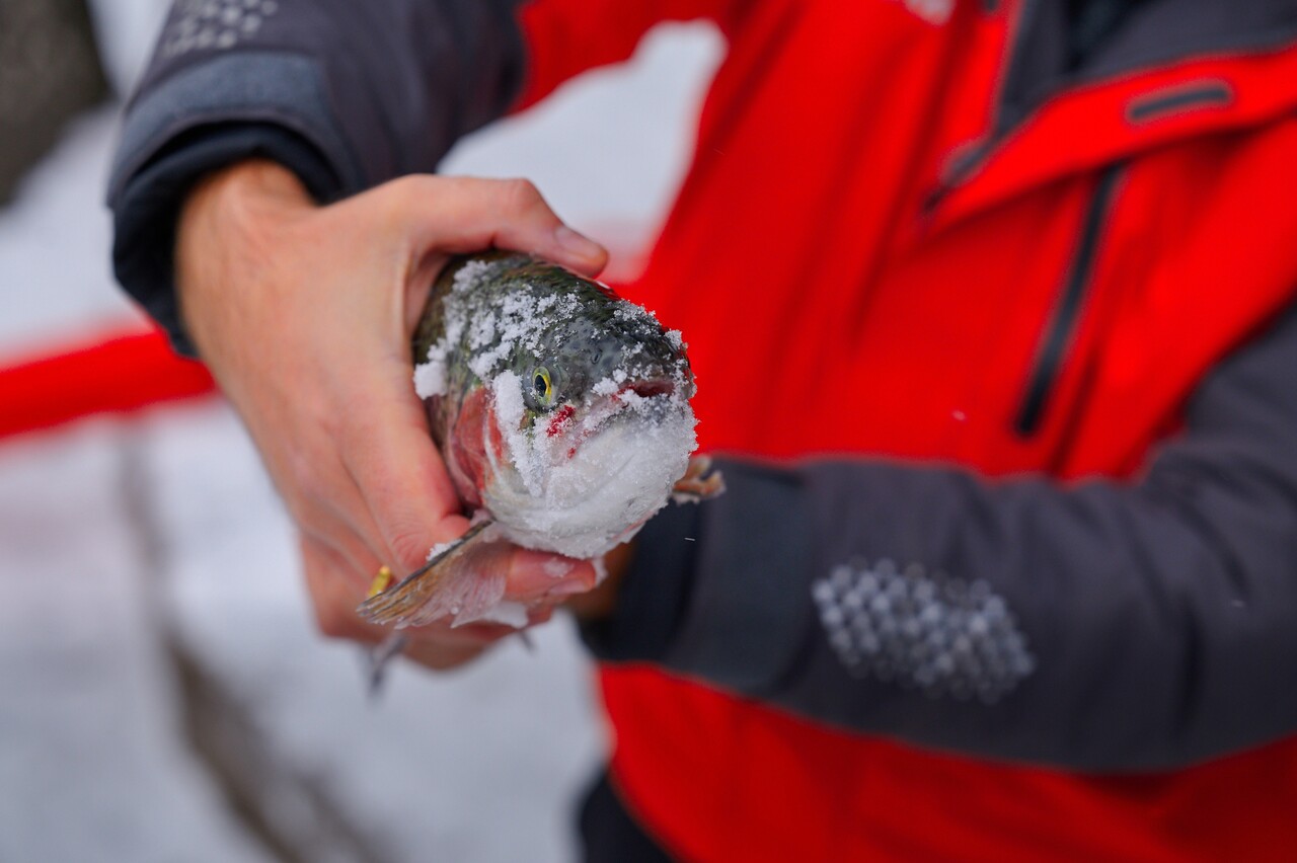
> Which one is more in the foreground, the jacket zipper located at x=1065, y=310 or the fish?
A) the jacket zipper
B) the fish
B)
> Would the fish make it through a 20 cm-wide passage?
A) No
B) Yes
B)
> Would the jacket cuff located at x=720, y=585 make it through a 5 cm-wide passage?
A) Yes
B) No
B)
